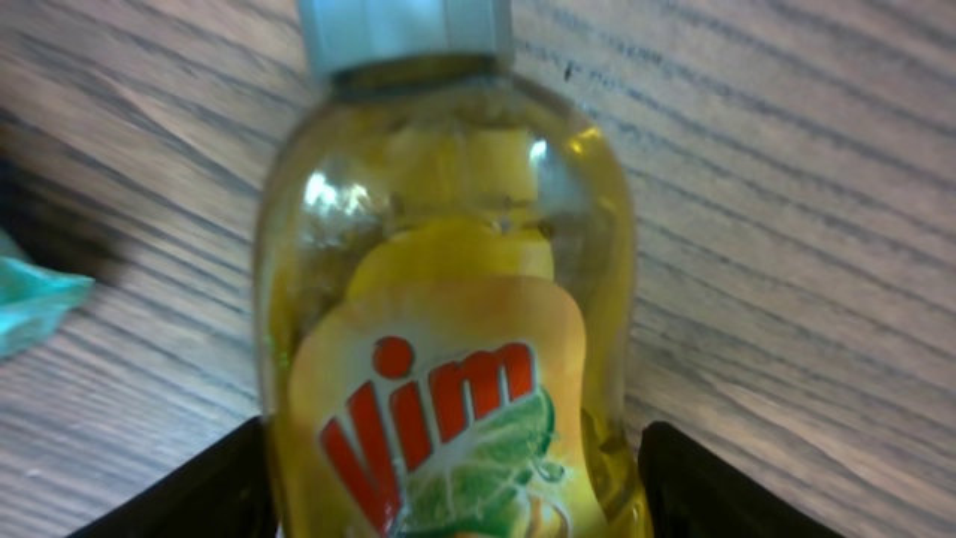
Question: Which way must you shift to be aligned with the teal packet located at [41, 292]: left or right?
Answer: left

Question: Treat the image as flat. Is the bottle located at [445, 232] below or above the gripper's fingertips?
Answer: above

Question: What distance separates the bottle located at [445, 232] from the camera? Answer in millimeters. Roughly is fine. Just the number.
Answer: 75

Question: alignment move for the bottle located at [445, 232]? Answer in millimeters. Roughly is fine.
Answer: left 4; up 45

